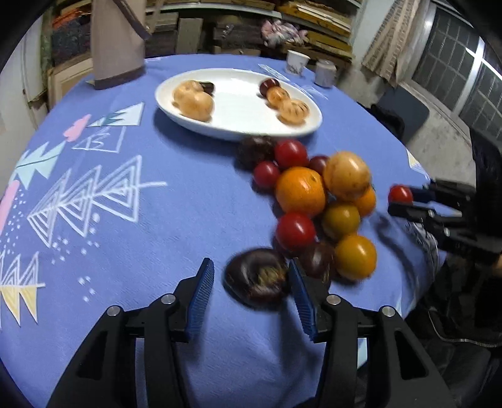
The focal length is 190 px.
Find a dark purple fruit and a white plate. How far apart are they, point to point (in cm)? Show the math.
Dark purple fruit: at (255, 275), depth ~ 11.5 cm
White plate: at (241, 114), depth ~ 25.9 cm
Offset in the image plane ~ 18.6 cm
Depth offset = 25.9 - 11.5 = 14.4 cm
Distance = sqrt(offset in the image plane**2 + depth offset**2) = sqrt(18.6**2 + 14.4**2) = 23.5 cm
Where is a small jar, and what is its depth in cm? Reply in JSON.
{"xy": [325, 68], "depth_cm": 43.8}
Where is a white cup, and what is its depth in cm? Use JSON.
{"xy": [297, 61], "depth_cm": 46.3}
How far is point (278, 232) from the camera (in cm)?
14.5
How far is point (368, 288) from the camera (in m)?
0.143
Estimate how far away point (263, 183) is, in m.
0.175
